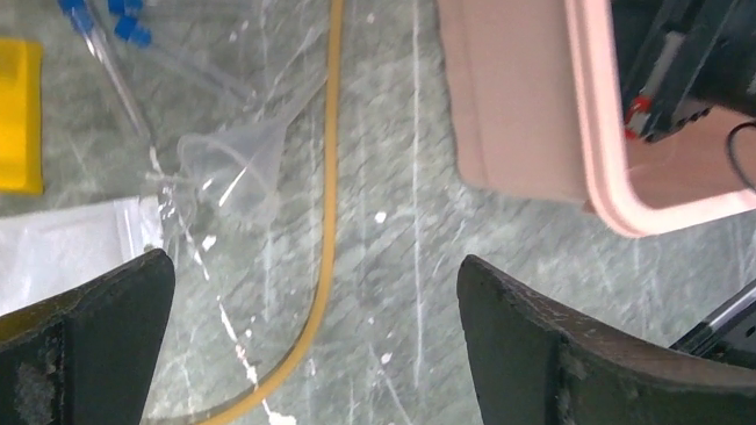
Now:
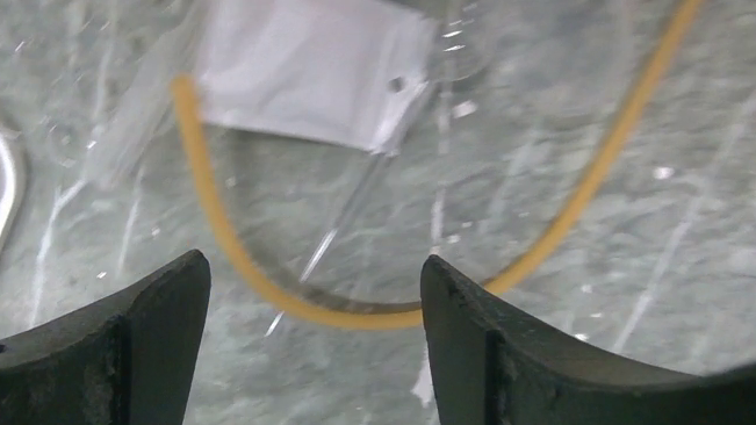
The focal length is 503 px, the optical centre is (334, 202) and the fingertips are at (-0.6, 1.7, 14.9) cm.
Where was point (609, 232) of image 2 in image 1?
[364, 274]
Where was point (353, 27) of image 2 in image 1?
[91, 229]
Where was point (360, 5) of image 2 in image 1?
[89, 212]
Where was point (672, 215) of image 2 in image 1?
[404, 241]
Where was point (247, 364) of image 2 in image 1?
out of view
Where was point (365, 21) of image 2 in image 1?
[99, 220]
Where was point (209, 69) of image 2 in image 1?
out of view
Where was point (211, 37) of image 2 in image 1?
out of view
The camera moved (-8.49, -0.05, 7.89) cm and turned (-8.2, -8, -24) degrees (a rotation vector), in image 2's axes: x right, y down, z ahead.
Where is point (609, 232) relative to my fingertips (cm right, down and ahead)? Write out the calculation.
Same point in image 1: (364, 274)
Lens distortion: small
Without the rotation = (364, 274) rotated by (8.2, 8, 24) degrees = (415, 225)
Disparity in x = 415 - 609 = -194 px
Pixels from centre = 415 - 334 = 81 px
Depth = (focal length * move right - pixels from centre * move ahead) / disparity = (503 * (-8.49) - 81 * 7.89) / (-194) = (-4270.47 - 639.09) / (-194) = -4909.56 / (-194) = 25.3 cm
Right of the camera: about 14.0 cm
Down from the camera: about 1.5 cm
From the fingertips = (right, down, depth) - fingertips = (14.0, 1.5, 25.3) - (-0.6, 1.7, 14.9) = (14.6, -0.2, 10.4) cm
Would the fingertips close on that exact spot? no
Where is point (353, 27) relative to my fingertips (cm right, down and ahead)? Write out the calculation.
Same point in image 1: (91, 229)
Lens distortion: small
Without the rotation = (91, 229) rotated by (8.2, 8, 24) degrees = (192, 76)
Disparity in x = 192 - 353 = -161 px
Pixels from centre = 192 - 334 = -142 px
Depth = (focal length * move right - pixels from centre * move ahead) / disparity = (503 * (-8.49) - (-142) * 7.89) / (-161) = (-4270.47 - (-1120.38)) / (-161) = -3150.09 / (-161) = 19.6 cm
Right of the camera = (x - centre x) * depth / focal length = (353 - 334) * 19.6 / 503 = 0.7 cm
Down from the camera = (y - centre y) * depth / focal length = (27 - 202) * 19.6 / 503 = -6.8 cm
From the fingertips = (right, down, depth) - fingertips = (0.7, -6.8, 19.6) - (-0.6, 1.7, 14.9) = (1.3, -8.5, 4.7) cm
Would the fingertips close on that exact spot? no
